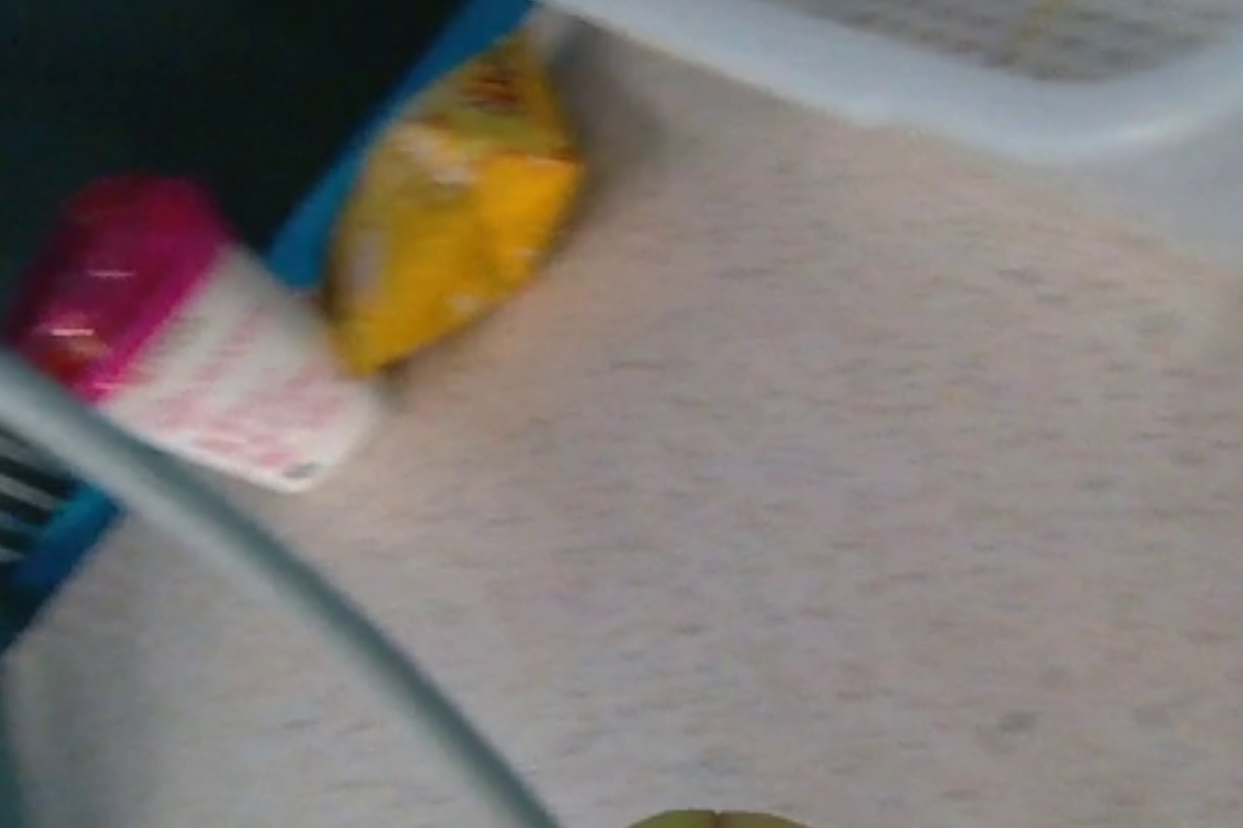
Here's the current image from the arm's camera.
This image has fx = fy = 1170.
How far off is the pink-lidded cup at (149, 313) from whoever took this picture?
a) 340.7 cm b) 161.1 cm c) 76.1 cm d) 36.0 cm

d

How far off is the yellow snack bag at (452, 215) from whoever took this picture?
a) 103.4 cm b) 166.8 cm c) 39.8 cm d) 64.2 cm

c

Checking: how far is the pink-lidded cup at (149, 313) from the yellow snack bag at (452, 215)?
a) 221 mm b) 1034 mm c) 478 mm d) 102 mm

d

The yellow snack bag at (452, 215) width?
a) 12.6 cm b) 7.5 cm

b

